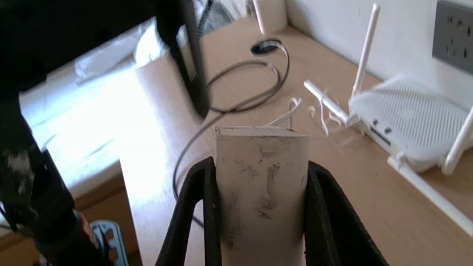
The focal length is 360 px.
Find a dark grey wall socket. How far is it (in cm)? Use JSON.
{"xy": [462, 35], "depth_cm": 48.8}
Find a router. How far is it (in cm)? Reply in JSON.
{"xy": [410, 120], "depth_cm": 57.3}
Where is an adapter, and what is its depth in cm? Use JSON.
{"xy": [261, 204], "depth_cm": 10.9}
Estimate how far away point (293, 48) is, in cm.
93.5
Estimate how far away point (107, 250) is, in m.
0.648
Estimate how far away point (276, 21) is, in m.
1.067
